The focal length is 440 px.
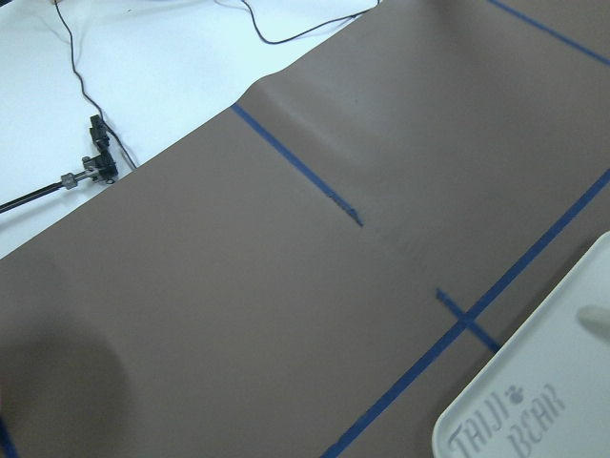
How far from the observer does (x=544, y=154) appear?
521 mm

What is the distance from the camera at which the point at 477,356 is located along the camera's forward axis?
42.0 centimetres

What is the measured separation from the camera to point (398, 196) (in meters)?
0.510

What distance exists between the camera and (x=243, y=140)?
567 mm

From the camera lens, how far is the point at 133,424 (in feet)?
1.364

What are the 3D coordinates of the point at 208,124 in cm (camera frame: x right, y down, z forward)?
(-12.8, -14.1, 58.4)

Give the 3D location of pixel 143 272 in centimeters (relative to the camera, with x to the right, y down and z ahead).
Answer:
(-17.9, 4.5, 48.9)

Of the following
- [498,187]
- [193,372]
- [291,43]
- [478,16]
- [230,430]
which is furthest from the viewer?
[291,43]

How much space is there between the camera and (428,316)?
44.2 cm

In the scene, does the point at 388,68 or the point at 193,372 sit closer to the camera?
the point at 193,372

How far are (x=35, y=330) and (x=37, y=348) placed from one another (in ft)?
0.068

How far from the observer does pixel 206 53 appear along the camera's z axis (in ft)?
2.419

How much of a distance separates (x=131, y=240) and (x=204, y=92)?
11.68 inches

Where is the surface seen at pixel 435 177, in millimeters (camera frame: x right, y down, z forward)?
(151, -63, 518)

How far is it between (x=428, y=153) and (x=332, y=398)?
0.304m

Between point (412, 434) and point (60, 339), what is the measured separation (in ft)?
1.189

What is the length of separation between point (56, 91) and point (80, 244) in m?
0.354

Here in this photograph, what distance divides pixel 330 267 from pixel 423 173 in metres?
0.162

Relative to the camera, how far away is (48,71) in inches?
29.44

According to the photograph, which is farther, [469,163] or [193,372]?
[469,163]

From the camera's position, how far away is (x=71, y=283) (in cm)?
48.9

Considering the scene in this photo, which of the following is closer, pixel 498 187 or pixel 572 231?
pixel 572 231

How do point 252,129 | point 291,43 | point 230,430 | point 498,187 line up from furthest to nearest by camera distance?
1. point 291,43
2. point 252,129
3. point 498,187
4. point 230,430
